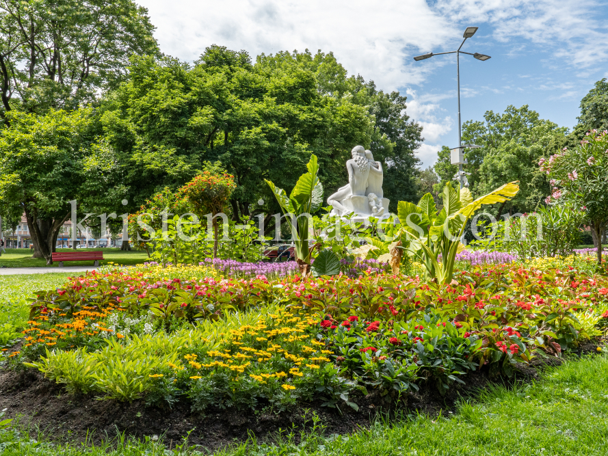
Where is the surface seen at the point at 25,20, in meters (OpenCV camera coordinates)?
(-13.93, -10.38, 20.48)

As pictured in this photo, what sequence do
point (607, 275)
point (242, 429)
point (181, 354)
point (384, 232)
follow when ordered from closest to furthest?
point (242, 429)
point (181, 354)
point (607, 275)
point (384, 232)

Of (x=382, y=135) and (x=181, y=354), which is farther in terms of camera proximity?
(x=382, y=135)

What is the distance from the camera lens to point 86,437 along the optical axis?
2.64 metres

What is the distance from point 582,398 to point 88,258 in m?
18.4

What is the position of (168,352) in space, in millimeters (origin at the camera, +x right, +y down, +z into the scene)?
(-1108, 1018, 3339)

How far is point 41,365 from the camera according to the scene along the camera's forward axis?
3.31m

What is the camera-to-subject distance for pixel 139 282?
5.65 metres

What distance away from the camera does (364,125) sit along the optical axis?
2408cm

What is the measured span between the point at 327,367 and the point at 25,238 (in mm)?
91606

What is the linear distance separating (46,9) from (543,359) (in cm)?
2466

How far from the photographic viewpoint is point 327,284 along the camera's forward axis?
17.5 ft

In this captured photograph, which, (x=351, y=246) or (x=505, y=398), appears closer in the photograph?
(x=505, y=398)

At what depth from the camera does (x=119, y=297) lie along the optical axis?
16.4 feet

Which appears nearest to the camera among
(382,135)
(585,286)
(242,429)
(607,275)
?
(242,429)

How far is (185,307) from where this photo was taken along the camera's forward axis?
14.9 feet

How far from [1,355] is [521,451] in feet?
15.5

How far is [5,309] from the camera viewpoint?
622cm

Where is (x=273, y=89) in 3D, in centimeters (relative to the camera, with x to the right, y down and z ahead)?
(-170, -766, 2256)

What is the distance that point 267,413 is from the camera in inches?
112

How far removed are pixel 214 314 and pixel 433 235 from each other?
387 centimetres

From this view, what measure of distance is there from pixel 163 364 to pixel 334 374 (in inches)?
49.8

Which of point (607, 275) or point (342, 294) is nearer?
point (342, 294)
